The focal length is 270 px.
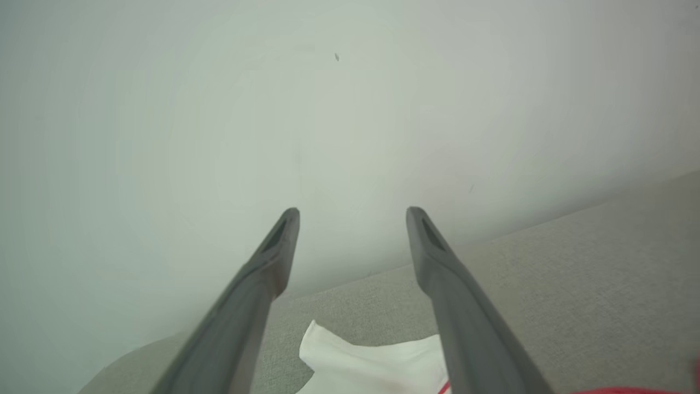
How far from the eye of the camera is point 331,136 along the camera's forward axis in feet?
1.20

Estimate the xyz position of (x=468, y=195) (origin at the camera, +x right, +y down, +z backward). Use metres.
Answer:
(0.200, -0.023, -0.448)

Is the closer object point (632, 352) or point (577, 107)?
point (632, 352)

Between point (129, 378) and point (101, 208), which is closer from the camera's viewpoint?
point (129, 378)

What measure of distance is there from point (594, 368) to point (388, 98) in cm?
35.4

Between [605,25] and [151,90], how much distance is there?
622 millimetres

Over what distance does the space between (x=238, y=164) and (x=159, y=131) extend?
0.10 metres

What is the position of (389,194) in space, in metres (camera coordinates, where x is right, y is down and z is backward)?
(0.062, -0.023, -0.423)

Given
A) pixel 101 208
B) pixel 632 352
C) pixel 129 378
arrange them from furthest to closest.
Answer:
pixel 101 208, pixel 129 378, pixel 632 352

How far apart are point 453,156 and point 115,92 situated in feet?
1.50

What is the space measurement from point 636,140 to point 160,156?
0.78 meters

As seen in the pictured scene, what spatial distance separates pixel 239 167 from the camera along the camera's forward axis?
0.36 metres

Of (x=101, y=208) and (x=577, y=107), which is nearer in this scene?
(x=101, y=208)

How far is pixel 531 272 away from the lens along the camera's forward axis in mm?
315

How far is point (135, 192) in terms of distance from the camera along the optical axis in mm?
356

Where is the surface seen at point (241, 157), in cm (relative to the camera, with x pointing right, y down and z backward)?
(-14.6, -6.9, -36.0)

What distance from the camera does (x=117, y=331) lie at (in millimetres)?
460

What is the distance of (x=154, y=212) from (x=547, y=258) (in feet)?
1.76

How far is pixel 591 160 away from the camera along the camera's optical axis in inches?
18.06

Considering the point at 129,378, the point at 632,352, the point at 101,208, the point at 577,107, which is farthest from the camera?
the point at 577,107

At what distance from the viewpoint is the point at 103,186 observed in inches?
13.60

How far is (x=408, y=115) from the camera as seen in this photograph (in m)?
0.37

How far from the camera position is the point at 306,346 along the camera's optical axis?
277mm
